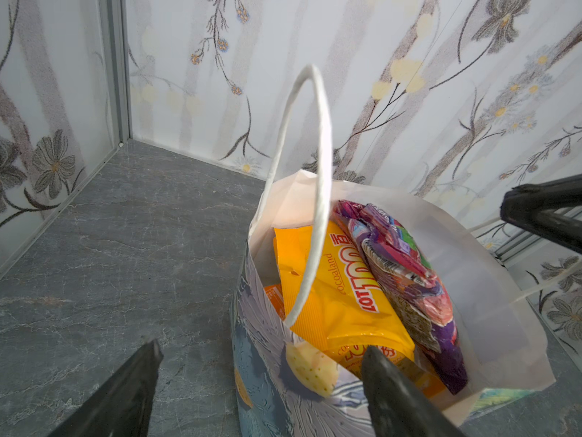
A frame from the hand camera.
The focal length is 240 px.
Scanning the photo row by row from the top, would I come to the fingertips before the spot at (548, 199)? no
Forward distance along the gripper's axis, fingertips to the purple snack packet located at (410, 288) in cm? 6.8 centimetres
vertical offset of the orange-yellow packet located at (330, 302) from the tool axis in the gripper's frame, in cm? 4.0 centimetres down
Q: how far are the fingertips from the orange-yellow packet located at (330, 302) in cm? 9.3 centimetres
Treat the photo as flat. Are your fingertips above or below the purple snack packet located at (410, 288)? below
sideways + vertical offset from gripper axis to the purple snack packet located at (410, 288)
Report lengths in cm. 10.7 centimetres to the right, 3.0 centimetres down
